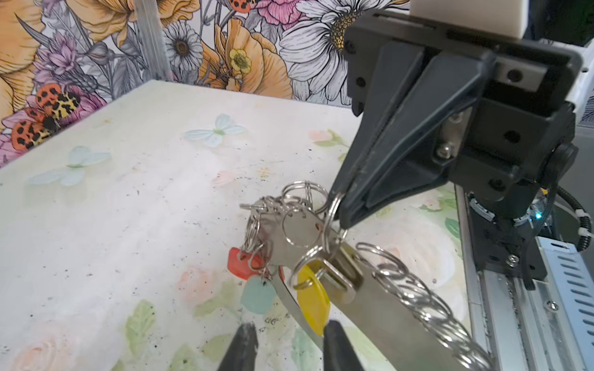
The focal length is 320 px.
What's the depth to the surface at 208,143? (Unit: mm) Tell me briefly. -> 571 mm.
What's the depth to the surface at 413,116? (Unit: mm) Tell me briefly. -> 127 mm.
What's the depth to the surface at 375,51? (Unit: mm) Tell me briefly. -> 160 mm.
What's the depth to the surface at 518,348? (Unit: mm) Tell me briefly. -> 314 mm.
What's the depth to the surface at 160,341? (Unit: mm) Tell me briefly. -> 313 mm.
